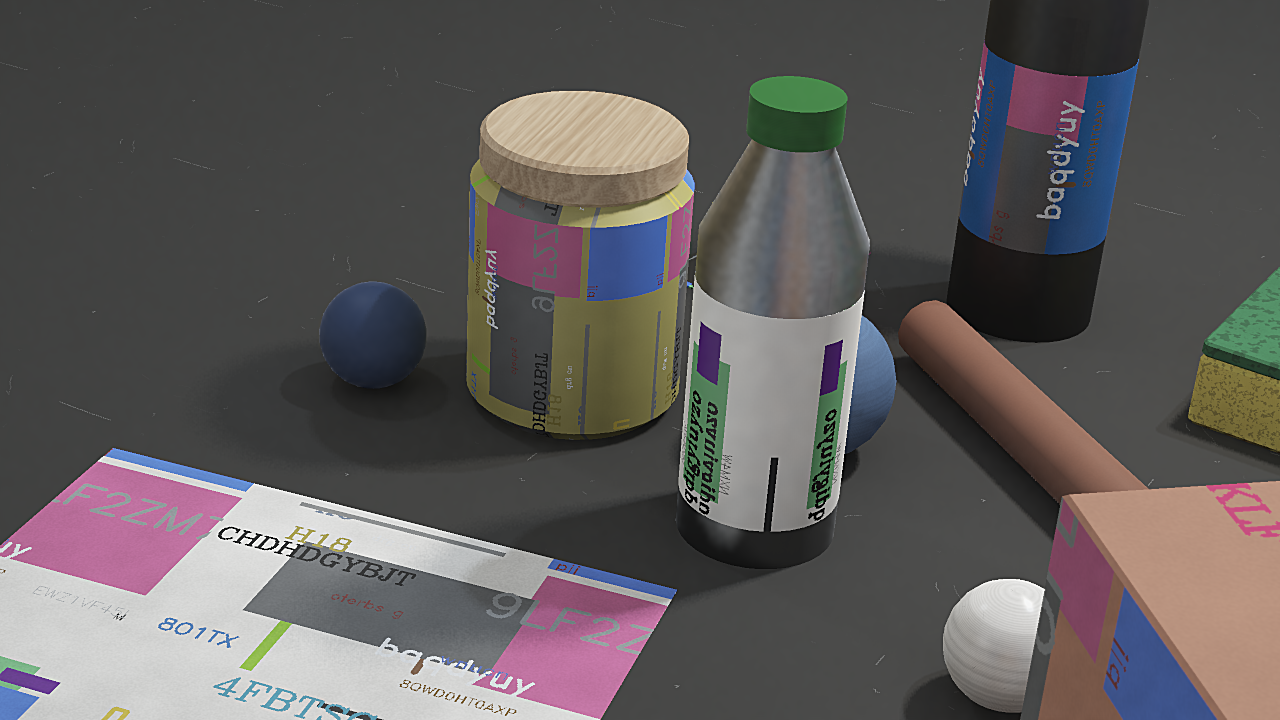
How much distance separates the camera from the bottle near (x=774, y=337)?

25.0 in

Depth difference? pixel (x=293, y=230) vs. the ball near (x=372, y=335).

5.5 in

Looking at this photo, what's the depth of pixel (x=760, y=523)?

26.3 in

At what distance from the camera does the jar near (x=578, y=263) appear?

27.6 in

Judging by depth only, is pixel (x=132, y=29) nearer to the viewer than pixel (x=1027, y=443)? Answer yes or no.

No

